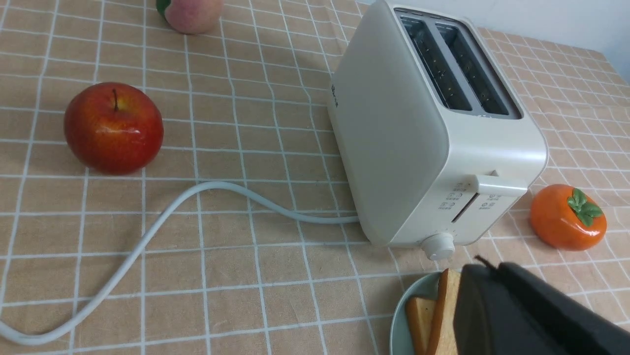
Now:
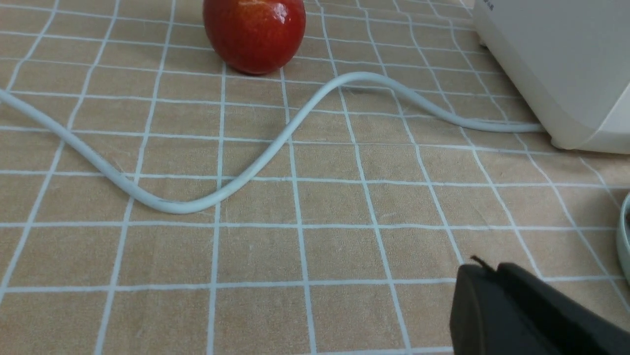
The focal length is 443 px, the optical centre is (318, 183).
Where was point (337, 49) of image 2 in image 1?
[201, 134]
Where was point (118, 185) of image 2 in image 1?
out of view
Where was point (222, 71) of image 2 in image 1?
[85, 171]
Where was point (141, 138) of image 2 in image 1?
[4, 262]
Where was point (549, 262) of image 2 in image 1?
[338, 351]
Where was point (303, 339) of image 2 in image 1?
out of view
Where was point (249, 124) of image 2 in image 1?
[107, 236]
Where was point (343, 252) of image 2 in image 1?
out of view
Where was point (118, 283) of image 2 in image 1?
out of view
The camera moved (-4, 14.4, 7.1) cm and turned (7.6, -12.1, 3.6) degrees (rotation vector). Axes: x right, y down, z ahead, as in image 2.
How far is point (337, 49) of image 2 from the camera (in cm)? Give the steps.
Match in image 1: (201, 134)
Lens distortion: small
Without the rotation = (201, 134) rotated by (-7.6, 12.1, -3.6) degrees = (297, 198)
Parallax in y = 198 - 49 = 149 px
Pixels from centre = 198 - 183 = 15 px
Depth = (focal length * move down - pixels from centre * move ahead) / parallax = (443 * 14.4 - 15 * 7.1) / 149 = (6379.2 - 106.5) / 149 = 6272.7 / 149 = 42.1 cm
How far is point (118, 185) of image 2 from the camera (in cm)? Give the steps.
Match in image 1: out of view, so can't triangulate
Estimated depth ≈ 25.0 cm
